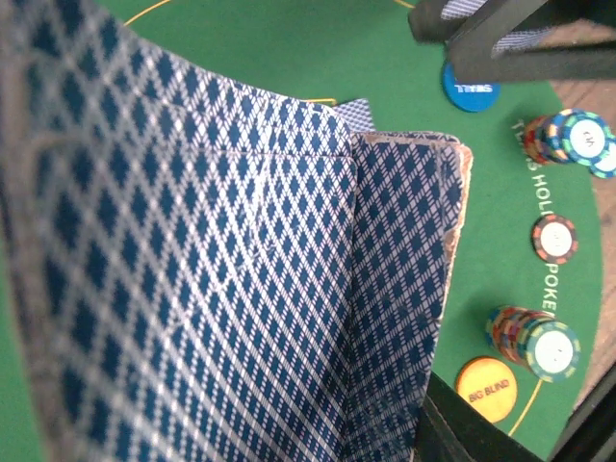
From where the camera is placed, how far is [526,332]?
250mm

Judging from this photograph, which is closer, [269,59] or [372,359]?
[372,359]

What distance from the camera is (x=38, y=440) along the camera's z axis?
0.238 metres

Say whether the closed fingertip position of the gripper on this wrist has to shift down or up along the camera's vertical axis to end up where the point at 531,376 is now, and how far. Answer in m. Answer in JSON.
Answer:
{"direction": "down", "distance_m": 0.078}

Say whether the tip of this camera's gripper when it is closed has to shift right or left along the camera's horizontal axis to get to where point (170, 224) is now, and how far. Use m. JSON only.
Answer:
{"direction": "left", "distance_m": 0.017}

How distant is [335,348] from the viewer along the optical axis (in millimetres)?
72

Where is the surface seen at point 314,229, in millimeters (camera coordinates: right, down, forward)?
(0, -1, 63)

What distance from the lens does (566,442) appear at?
317 mm

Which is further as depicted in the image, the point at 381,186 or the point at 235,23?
the point at 235,23

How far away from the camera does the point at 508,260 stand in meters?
0.298

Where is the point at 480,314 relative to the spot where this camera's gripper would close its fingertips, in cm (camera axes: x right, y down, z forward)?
(13.1, 2.7, 19.7)

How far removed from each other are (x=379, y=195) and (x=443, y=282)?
0.74 inches

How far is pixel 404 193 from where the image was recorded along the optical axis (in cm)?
6.6

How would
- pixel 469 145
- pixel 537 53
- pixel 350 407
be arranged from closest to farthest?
1. pixel 350 407
2. pixel 537 53
3. pixel 469 145

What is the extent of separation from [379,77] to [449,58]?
0.175m

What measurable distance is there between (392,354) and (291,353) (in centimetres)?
2.0

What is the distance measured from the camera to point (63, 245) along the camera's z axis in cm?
3.4

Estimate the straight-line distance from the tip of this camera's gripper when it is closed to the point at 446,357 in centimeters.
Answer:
22.3

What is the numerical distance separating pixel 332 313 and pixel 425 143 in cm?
3.4

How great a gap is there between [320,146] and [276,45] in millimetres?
253

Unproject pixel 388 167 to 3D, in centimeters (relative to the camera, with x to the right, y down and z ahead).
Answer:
(1.4, -1.2, 6.7)

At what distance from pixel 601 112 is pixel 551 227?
4.65 inches

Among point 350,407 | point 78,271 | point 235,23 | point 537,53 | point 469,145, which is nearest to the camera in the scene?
point 78,271

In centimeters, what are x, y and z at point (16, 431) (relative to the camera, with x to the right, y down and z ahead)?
(-18.7, 12.5, 23.6)

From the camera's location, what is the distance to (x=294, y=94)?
0.916ft

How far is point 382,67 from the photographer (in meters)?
0.292
